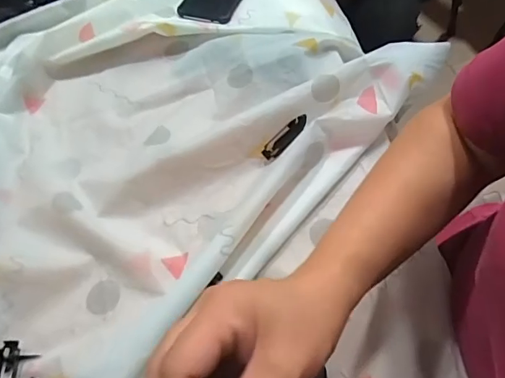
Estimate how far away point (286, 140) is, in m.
0.466
